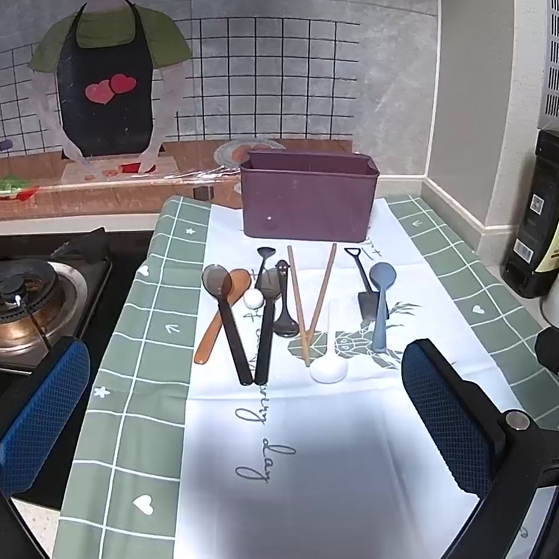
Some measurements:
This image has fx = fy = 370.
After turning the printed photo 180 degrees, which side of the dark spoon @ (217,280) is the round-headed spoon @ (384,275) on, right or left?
Left.
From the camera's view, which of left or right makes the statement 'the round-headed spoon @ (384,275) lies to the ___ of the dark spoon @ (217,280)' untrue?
Left.
